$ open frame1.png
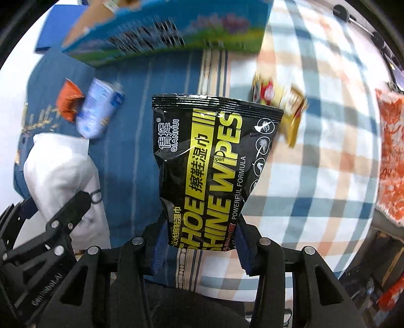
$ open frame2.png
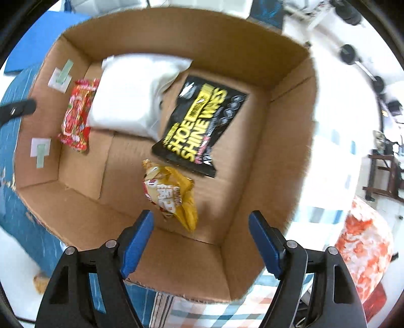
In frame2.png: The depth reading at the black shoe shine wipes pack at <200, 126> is 21 cm.
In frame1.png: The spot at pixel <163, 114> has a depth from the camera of 7 cm.
